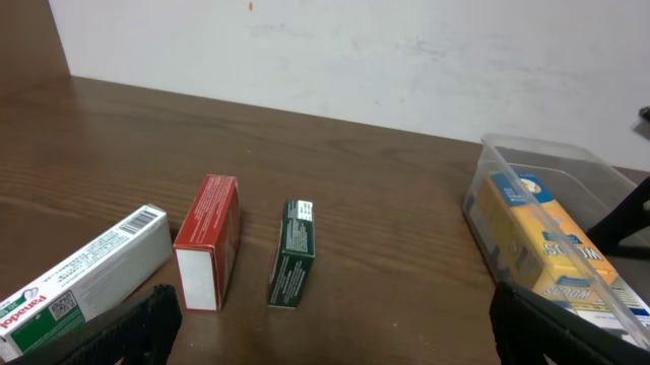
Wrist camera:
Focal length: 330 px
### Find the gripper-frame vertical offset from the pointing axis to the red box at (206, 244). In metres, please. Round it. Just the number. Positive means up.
-0.06

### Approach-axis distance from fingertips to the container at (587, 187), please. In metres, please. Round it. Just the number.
0.25

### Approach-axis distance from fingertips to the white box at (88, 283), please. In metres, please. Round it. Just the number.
0.10

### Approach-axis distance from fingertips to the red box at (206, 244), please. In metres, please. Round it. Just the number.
0.11

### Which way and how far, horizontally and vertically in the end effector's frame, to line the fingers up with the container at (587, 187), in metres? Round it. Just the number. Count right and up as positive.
0.29, -0.09

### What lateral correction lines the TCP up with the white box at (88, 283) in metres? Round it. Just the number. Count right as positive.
-0.16

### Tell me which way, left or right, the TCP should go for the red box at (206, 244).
left

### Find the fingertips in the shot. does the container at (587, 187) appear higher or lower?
higher

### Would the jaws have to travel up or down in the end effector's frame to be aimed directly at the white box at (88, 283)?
down

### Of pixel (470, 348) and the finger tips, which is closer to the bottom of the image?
pixel (470, 348)

